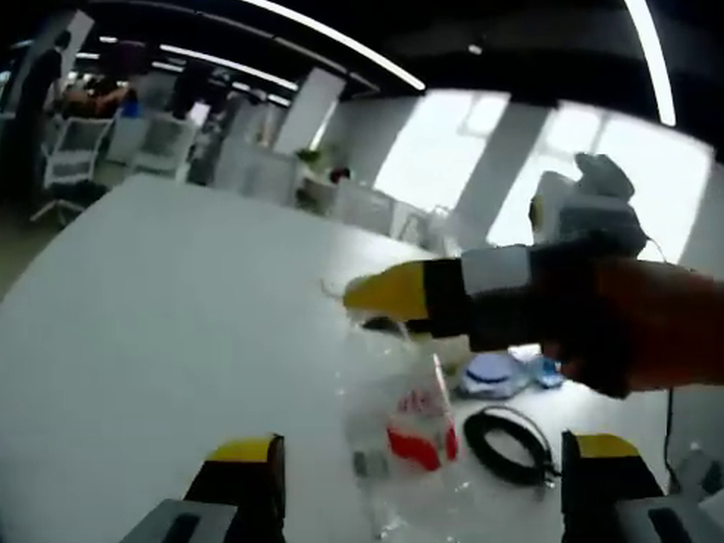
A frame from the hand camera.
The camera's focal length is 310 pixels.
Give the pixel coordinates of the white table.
(x=150, y=325)
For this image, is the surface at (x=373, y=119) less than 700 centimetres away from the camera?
yes
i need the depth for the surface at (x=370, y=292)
16.3 centimetres
